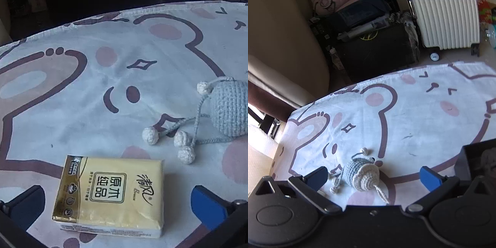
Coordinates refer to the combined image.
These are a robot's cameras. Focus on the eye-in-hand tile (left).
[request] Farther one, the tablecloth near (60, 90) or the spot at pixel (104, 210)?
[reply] the tablecloth near (60, 90)
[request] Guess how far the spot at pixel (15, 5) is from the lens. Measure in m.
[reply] 0.686 meters
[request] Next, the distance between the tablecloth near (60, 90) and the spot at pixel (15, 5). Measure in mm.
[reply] 622 millimeters
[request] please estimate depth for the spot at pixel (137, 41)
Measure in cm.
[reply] 32.6 centimeters
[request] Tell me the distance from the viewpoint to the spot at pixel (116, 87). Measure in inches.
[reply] 10.3 inches
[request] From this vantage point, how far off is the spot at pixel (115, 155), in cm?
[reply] 20.5 centimeters
